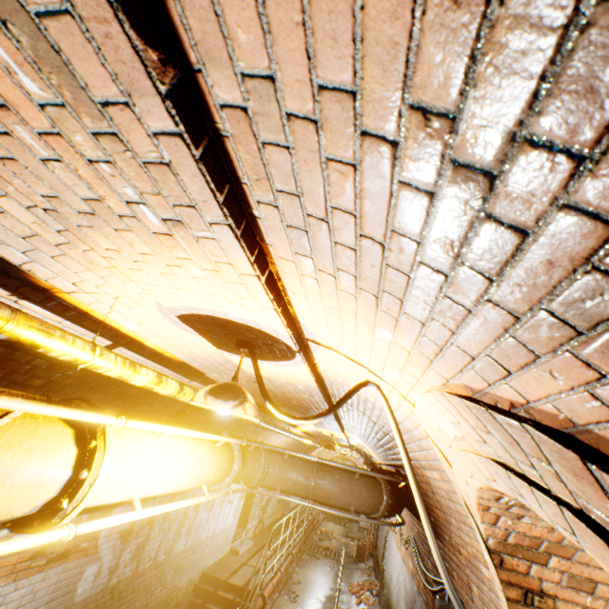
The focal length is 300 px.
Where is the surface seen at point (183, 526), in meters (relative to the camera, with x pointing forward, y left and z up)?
(6.09, 2.43, -4.45)

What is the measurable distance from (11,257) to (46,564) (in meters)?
3.81

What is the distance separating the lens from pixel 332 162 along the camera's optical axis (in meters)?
0.72

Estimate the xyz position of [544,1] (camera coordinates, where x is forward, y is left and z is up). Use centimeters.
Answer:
(33, -26, 33)

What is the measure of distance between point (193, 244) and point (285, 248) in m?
0.35

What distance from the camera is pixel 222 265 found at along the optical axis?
125 cm

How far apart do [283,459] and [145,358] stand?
2.23 meters

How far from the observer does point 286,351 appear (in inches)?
87.2

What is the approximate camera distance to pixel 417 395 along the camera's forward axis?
5.01 feet

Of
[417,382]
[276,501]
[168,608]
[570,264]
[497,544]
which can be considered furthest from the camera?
[276,501]

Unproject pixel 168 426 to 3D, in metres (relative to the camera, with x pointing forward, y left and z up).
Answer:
(2.03, 0.91, -0.82)

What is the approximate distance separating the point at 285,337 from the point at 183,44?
1.49 m

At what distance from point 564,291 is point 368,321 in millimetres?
828

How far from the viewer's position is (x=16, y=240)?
1.49m

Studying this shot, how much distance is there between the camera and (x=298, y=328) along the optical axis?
2.02 meters

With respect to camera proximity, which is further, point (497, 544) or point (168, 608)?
point (168, 608)

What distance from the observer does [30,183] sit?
1.04 m

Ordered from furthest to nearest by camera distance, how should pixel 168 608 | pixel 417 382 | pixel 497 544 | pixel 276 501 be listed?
pixel 276 501
pixel 168 608
pixel 497 544
pixel 417 382

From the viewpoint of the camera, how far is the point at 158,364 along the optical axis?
10.2 feet

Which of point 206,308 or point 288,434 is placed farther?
point 288,434

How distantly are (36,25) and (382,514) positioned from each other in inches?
187

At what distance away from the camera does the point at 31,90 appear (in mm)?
703

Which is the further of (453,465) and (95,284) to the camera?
(95,284)
